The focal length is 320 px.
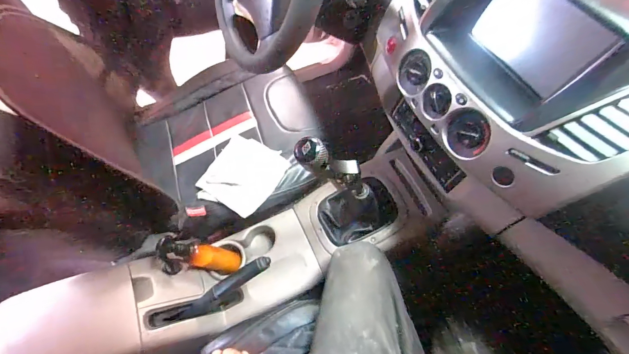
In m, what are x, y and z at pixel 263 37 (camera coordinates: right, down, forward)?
(-0.091, -0.247, 0.566)

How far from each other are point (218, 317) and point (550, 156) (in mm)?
646

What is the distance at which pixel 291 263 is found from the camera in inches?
29.51

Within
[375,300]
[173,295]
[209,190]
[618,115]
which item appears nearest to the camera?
[618,115]

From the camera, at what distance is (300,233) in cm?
76.5

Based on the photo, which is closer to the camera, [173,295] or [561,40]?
[561,40]

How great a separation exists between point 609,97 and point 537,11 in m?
0.171

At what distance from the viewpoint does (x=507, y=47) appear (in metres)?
0.478

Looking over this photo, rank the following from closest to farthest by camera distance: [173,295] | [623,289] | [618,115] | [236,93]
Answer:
[618,115]
[623,289]
[173,295]
[236,93]

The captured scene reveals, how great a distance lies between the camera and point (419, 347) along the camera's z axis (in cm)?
61.0

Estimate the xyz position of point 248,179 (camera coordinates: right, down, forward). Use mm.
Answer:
(-159, 6, 773)

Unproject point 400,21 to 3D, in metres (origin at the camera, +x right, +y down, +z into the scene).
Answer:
(0.133, -0.242, 0.497)

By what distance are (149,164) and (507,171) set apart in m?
0.976

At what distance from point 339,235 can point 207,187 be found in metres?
0.341

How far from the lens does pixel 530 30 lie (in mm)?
440

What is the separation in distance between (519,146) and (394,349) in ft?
1.252

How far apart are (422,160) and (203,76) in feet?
2.222

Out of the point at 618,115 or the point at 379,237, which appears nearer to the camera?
the point at 618,115

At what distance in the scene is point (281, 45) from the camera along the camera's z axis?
492 millimetres

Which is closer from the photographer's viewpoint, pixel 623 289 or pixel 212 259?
pixel 623 289

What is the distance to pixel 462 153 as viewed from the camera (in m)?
0.443

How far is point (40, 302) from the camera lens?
60.6 centimetres

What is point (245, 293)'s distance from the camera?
2.369ft
